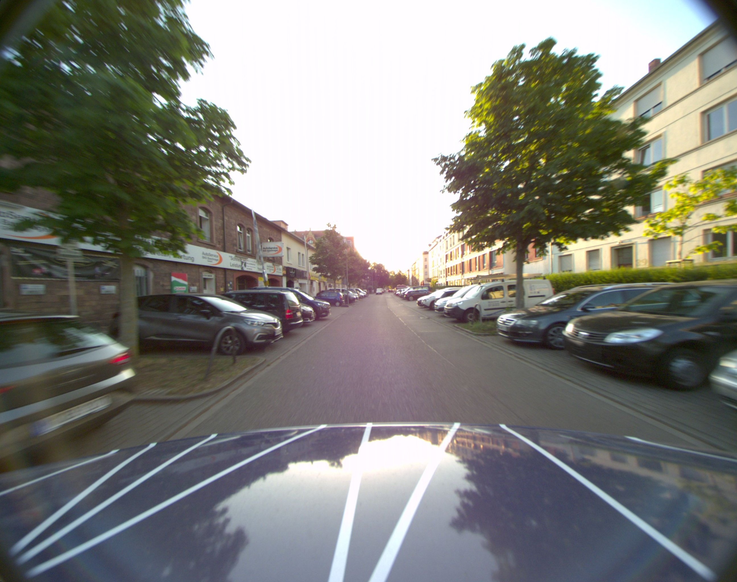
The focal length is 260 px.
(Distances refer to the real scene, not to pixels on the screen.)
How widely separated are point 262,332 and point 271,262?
19048mm

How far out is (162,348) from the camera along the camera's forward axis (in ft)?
20.4

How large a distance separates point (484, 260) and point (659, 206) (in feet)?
79.4

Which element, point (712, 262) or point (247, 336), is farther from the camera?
point (712, 262)

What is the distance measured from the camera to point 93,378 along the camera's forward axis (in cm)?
248

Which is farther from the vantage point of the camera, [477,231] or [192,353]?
[477,231]

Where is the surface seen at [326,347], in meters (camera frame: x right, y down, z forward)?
(-1.33, 1.63, 7.86)

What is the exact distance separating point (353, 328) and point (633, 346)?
30.3 ft

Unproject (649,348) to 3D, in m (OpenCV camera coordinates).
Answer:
(3.99, 0.77, 3.69)

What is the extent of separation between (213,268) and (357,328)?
34.8 ft

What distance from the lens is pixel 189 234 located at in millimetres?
5451

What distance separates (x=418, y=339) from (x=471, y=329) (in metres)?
2.32

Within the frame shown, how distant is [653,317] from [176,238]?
28.7 feet

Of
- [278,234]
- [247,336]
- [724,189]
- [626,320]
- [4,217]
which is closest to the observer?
[626,320]

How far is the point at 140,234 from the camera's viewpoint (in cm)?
451

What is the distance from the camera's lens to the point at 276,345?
22.9 ft

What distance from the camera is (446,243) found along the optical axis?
67.0 meters

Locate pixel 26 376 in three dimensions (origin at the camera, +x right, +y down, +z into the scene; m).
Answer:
(-3.37, 0.81, 2.54)

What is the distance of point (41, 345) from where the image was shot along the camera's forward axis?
2754mm

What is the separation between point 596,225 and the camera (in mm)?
7206

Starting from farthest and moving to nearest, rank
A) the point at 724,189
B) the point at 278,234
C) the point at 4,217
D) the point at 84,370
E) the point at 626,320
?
the point at 278,234 > the point at 724,189 > the point at 4,217 > the point at 626,320 > the point at 84,370

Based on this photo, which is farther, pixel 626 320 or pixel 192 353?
pixel 192 353

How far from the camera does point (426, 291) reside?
114 ft
